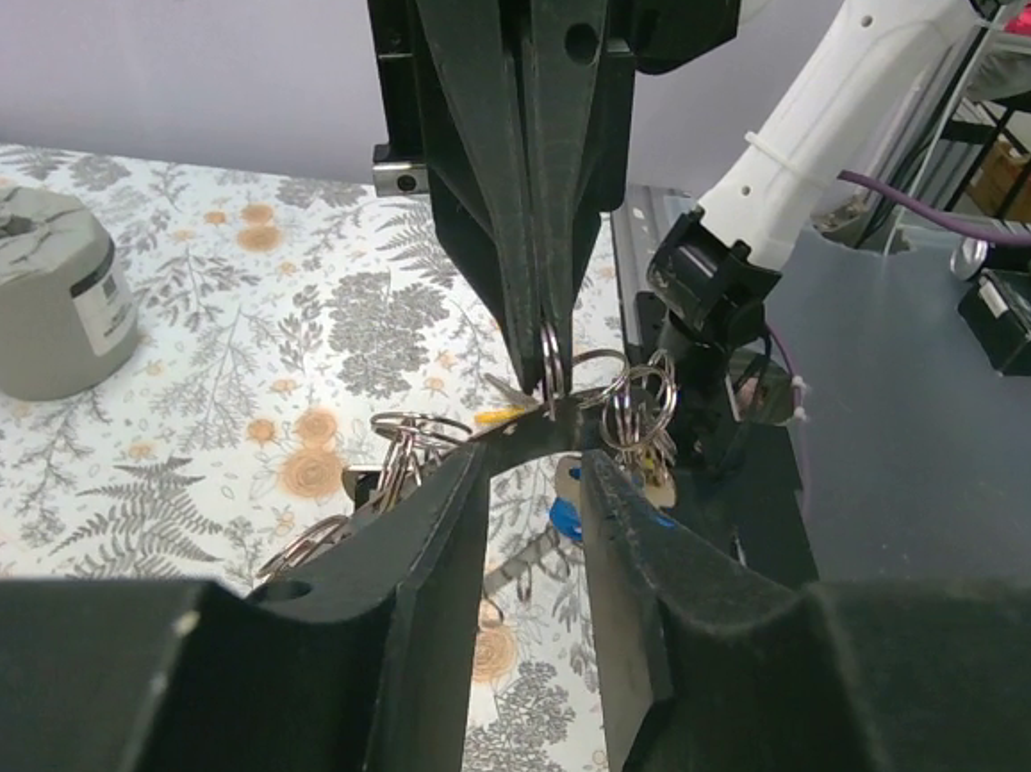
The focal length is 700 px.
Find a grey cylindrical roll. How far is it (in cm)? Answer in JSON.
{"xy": [59, 311], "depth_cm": 46.4}
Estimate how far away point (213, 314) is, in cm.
58.6
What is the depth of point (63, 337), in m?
0.477
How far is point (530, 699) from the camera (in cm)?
40.8
